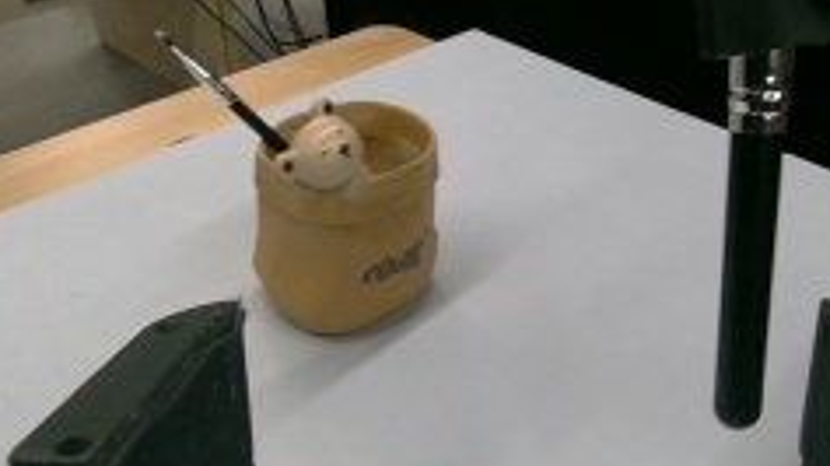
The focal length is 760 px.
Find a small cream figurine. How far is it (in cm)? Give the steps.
Pixel: (320, 159)
Edge pixels: (298, 132), (363, 180)
Size in the image = √((363 - 298)² + (180 - 132)²) = 81 px
Real size ≈ 3.0 cm
Distance from the camera = focal length · real size / size in the image = 760 · 3.0 / 81 = 28.1 cm
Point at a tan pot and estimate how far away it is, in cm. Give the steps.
Pixel: (348, 250)
Edge pixels: (260, 217), (432, 217)
Size in the image = 432 - 260 = 172 px
Real size ≈ 7.3 cm
Distance from the camera = focal length · real size / size in the image = 760 · 7.3 / 172 = 32.3 cm
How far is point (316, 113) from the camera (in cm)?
28.5
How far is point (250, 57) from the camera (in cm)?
171.4
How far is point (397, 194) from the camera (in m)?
0.310
